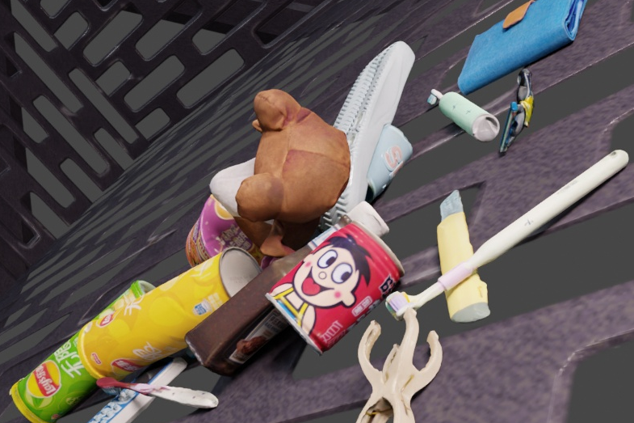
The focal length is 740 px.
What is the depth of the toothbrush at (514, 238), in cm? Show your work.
Edge pixels: (389, 311), (629, 157)
True size across the line of sight ≈ 19.1 cm
Size in pixels = sqrt((629 - 389)^2 + (311 - 157)^2) = 285 px
Distance = focal length * true size / size in pixels = 740 * 19.1 / 285 = 49.6 cm
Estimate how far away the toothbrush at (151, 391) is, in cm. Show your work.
Edge pixels: (96, 381), (218, 403)
True size across the line of sight ≈ 11.9 cm
Size in pixels = sqrt((218 - 96)^2 + (403 - 381)^2) = 124 px
Distance = focal length * true size / size in pixels = 740 * 11.9 / 124 = 71.0 cm
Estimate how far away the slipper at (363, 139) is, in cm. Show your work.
Edge pixels: (392, 43), (325, 229)
True size across the line of sight ≈ 21.2 cm
Size in pixels = sqrt((392 - 325)^2 + (229 - 43)^2) = 198 px
Distance = focal length * true size / size in pixels = 740 * 21.2 / 198 = 79.2 cm
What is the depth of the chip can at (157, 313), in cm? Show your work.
Edge pixels: (81, 361), (260, 271)
True size across the line of sight ≈ 20.4 cm
Size in pixels = sqrt((260 - 81)^2 + (361 - 271)^2) = 200 px
Distance = focal length * true size / size in pixels = 740 * 20.4 / 200 = 75.5 cm
